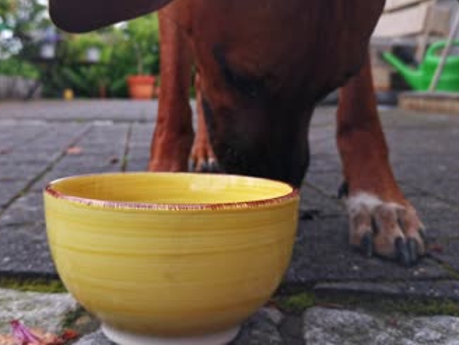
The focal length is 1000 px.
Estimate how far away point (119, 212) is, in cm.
54.1
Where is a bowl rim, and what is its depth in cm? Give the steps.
Pixel: (172, 205)
Opposite edges: (46, 191), (298, 197)
Apparent span = sqrt((298 - 46)^2 + (197 - 191)^2) = 252 px
True span ≈ 14.5 cm
Distance from the camera = focal length * true span / apparent span = 1000 * 14.5 / 252 = 57.5 cm
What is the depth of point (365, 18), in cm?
65.1
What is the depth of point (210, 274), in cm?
54.3
